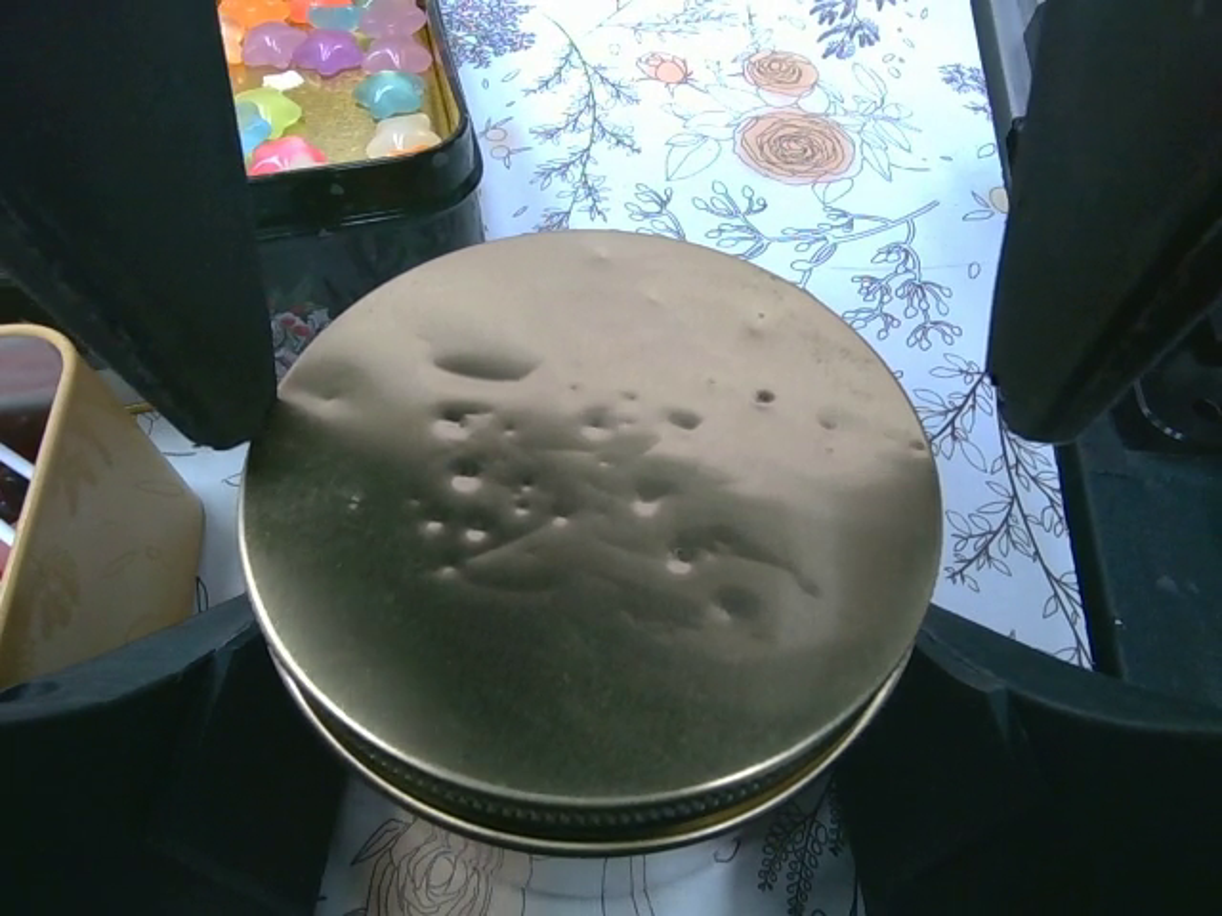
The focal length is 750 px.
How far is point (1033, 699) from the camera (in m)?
0.071
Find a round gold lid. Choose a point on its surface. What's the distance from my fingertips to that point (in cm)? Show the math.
Where the fingertips would meet: at (588, 555), depth ≈ 14.9 cm
Round gold lid: at (592, 516), depth ≈ 8.3 cm
Ahead = object depth − fingertip depth = 8.3 − 14.9 = -6.6 cm
Right of the fingertips ≈ 0.1 cm
Down from the fingertips ≈ -1.2 cm
Distance = √(ahead² + right² + down²) = √((-6.6)² + 0.1² + (-1.2)²) = 6.7 cm
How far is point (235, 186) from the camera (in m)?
0.083
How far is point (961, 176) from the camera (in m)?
0.227
